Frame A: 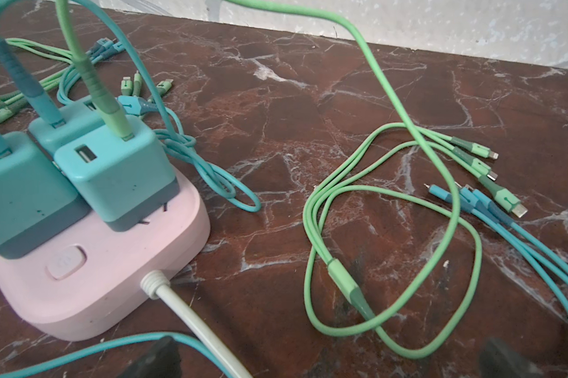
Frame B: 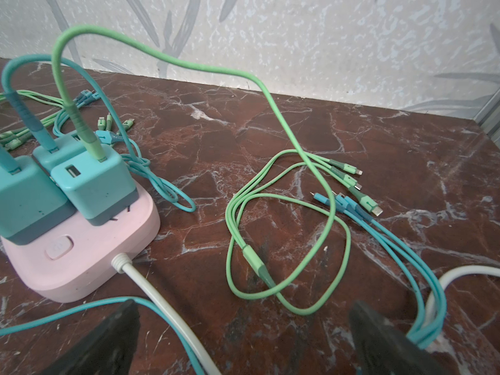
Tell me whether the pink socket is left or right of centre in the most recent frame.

Left

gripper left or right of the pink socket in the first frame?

Right

